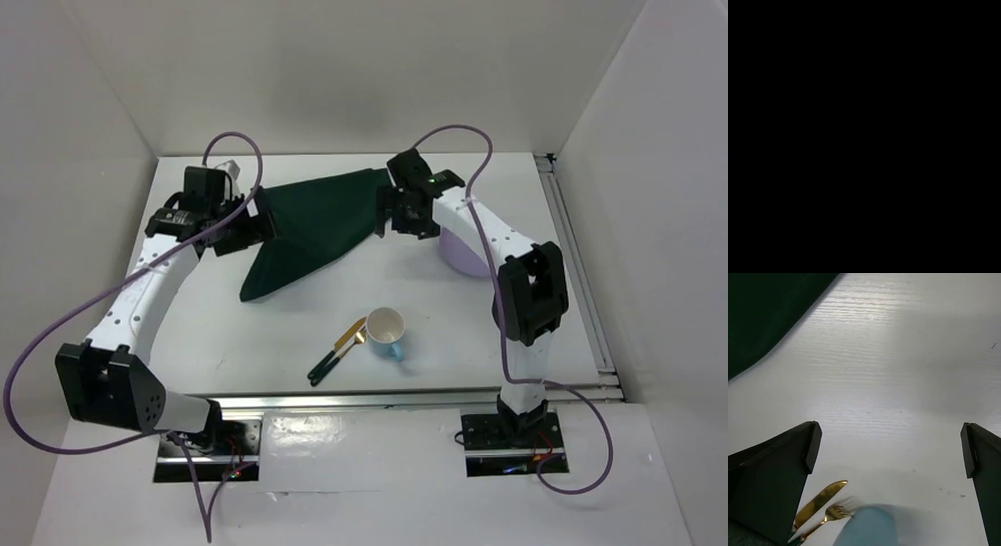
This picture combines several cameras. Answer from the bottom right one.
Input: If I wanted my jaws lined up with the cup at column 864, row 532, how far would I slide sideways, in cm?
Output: 3.4 centimeters left to line up with the cup at column 864, row 532.
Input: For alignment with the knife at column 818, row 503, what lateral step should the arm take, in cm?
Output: Looks like 10.0 centimeters left.
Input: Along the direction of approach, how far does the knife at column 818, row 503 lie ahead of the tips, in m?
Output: It's 0.026 meters.
